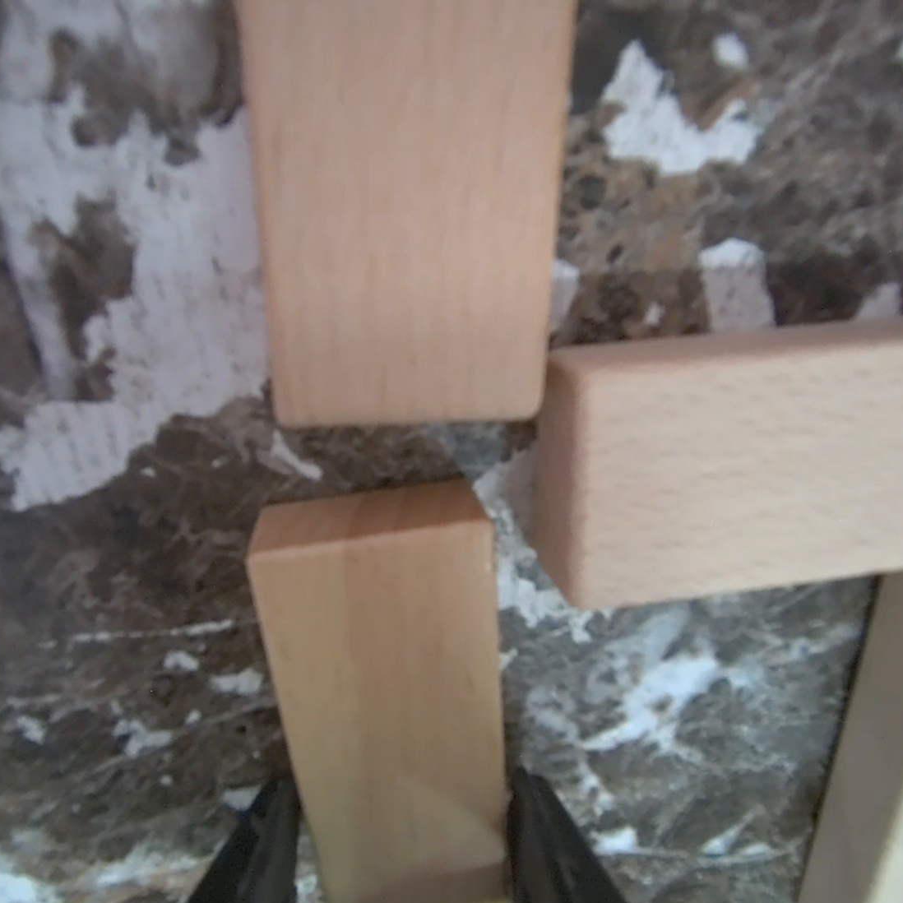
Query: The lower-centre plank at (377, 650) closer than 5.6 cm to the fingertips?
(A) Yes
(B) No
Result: A
